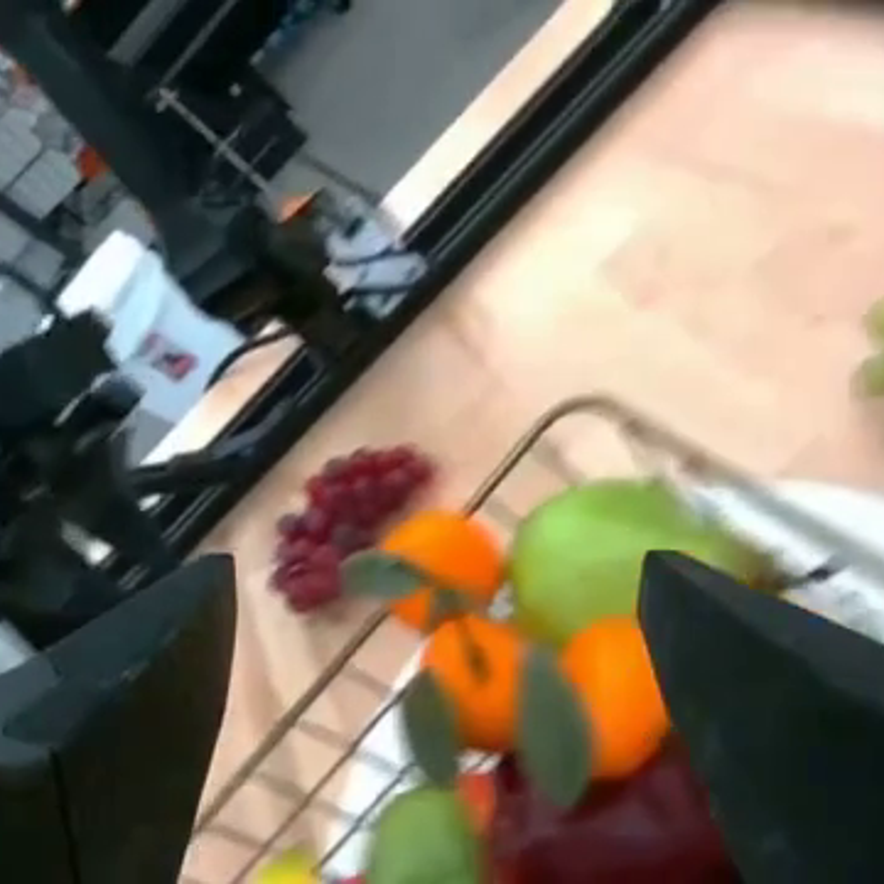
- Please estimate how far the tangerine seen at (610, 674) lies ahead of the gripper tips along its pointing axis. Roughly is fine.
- 0.09m
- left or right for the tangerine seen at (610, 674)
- Right
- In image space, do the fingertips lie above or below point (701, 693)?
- Above
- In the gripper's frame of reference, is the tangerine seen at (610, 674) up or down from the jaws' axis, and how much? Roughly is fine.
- Down: 0.08m
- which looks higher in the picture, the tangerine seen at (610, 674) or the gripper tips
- The gripper tips
